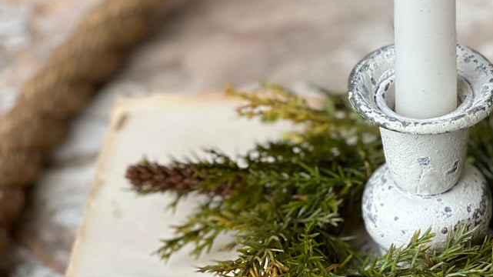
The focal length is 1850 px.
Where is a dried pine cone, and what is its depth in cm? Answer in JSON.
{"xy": [171, 179], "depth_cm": 61.2}
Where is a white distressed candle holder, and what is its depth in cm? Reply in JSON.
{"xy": [424, 155], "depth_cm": 56.2}
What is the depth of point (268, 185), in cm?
61.0
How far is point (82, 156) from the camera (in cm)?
77.3
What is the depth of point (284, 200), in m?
0.60
